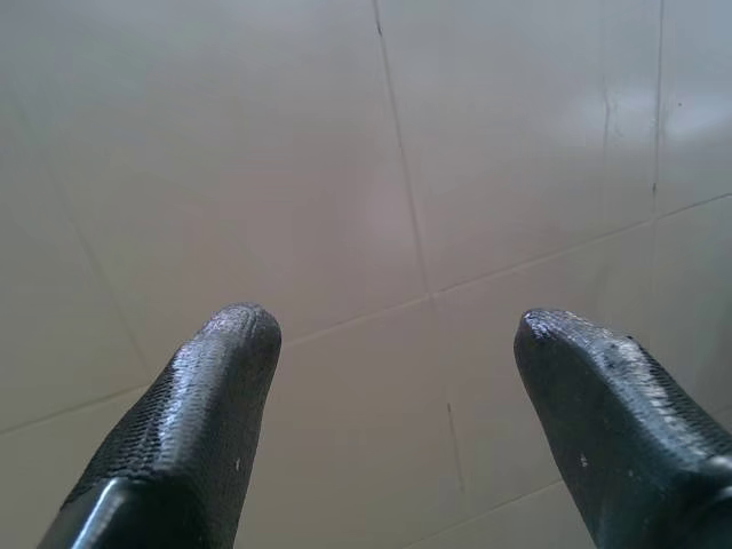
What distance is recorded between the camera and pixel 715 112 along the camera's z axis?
1.161 feet

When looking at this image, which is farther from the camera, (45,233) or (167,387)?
(45,233)

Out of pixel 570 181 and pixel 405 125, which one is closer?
pixel 405 125

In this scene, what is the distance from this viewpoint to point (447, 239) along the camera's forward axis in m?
0.33

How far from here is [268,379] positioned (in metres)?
0.09

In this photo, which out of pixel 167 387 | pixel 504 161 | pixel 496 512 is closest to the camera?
pixel 167 387

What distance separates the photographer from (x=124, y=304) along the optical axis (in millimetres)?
296

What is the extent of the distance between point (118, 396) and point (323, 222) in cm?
18.4

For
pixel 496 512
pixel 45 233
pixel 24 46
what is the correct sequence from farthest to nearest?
1. pixel 496 512
2. pixel 45 233
3. pixel 24 46

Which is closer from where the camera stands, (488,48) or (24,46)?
(24,46)

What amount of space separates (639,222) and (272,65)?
0.30 metres

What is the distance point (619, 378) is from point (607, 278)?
35.6 cm

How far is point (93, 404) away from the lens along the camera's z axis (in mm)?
316

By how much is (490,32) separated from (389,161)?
9.9 cm

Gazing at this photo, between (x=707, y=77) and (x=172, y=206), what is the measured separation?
385 mm

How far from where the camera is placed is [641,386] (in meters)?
0.07

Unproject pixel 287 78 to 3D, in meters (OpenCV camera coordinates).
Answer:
(-0.047, -0.112, 0.268)

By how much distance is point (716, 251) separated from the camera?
1.328ft

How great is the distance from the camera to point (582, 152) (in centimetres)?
33.6

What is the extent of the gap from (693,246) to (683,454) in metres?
0.42

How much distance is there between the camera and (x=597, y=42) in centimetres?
30.6

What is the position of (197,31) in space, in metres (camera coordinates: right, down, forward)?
(-0.092, -0.130, 0.248)

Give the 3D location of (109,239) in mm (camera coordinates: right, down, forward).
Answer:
(-157, -20, 280)
